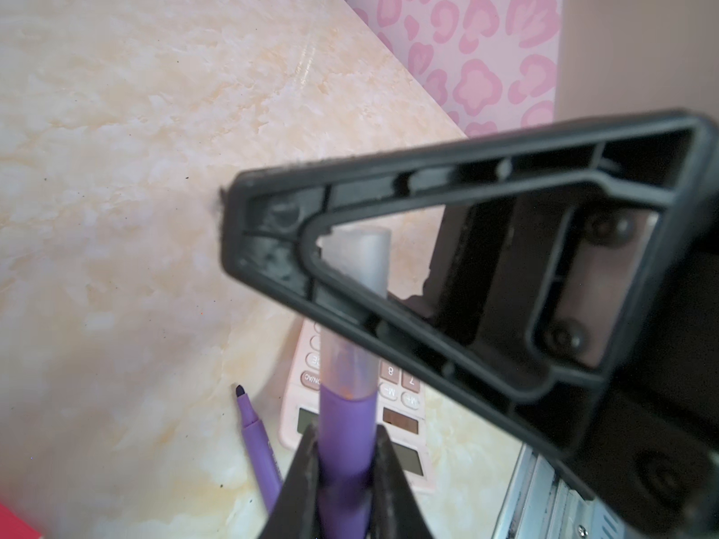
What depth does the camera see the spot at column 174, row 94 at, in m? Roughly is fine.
Roughly 0.31 m
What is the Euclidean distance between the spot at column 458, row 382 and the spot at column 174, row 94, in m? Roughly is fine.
Roughly 0.38 m
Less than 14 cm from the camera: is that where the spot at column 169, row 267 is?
No
